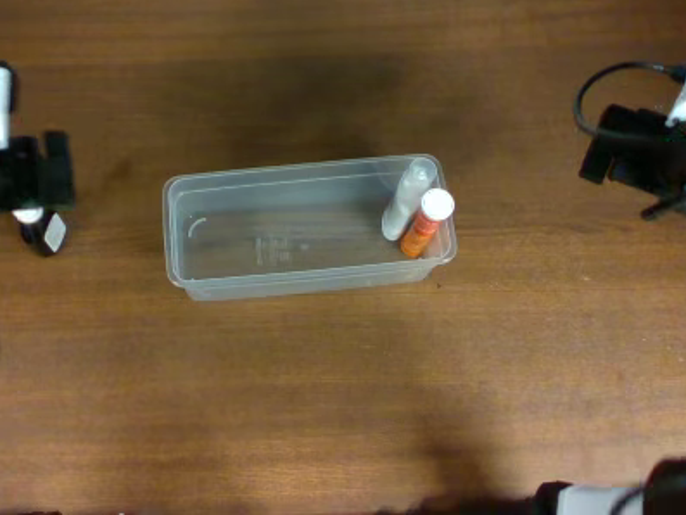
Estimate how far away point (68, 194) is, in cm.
70.0
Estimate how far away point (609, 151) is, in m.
0.68
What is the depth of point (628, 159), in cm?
65.5
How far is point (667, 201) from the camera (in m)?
0.66
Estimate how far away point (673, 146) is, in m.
0.61
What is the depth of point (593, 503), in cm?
62.7
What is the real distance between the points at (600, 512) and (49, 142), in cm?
54.5
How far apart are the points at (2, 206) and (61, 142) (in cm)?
7.5
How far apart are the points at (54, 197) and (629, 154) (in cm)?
49.3
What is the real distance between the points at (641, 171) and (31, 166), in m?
0.51
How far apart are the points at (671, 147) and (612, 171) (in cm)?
5.6
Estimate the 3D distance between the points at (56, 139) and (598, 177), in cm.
47.5
